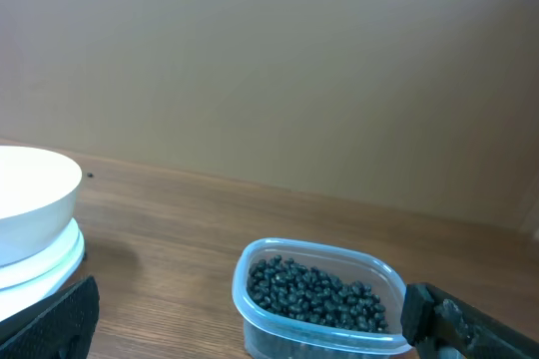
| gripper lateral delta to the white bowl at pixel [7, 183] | Left: 29.6 cm |
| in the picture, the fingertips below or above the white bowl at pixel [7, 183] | Below |
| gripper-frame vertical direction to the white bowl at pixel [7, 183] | Down |
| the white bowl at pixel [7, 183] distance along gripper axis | 26.8 cm |
